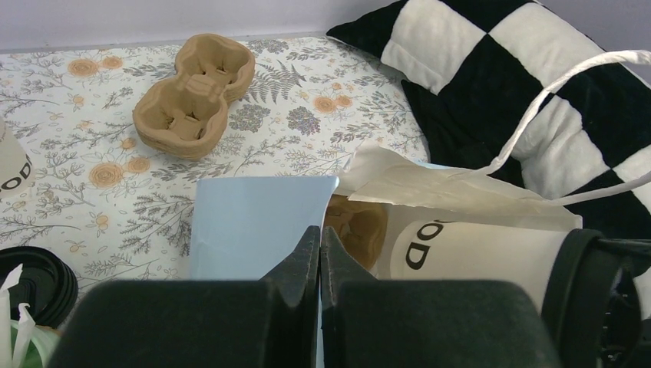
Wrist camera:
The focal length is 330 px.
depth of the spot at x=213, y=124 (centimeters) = 43.7
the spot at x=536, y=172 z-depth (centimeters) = 53.1
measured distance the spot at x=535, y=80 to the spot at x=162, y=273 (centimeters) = 60.4
